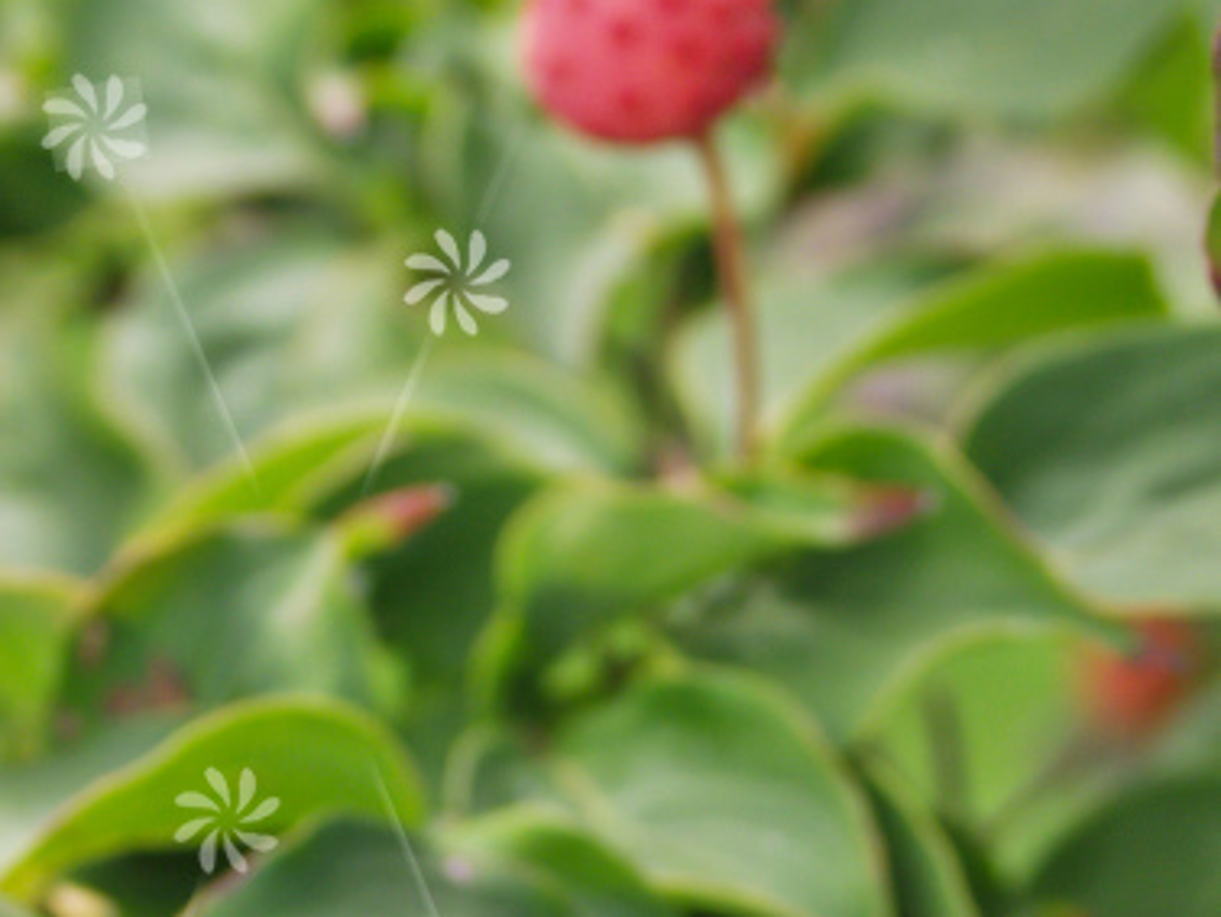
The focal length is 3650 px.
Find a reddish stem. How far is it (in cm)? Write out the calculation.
Position in the image: (736, 296)
Opposite edges: (714, 137), (756, 452)
Apparent span = √((756 − 714)² + (452 − 137)²) = 318 px
True span ≈ 2.8 cm
Depth = focal length × true span ÷ apparent span = 3650 × 2.8 ÷ 318 = 32.1 cm
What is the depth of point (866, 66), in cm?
38.9
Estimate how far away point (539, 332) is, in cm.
36.9
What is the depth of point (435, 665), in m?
0.346
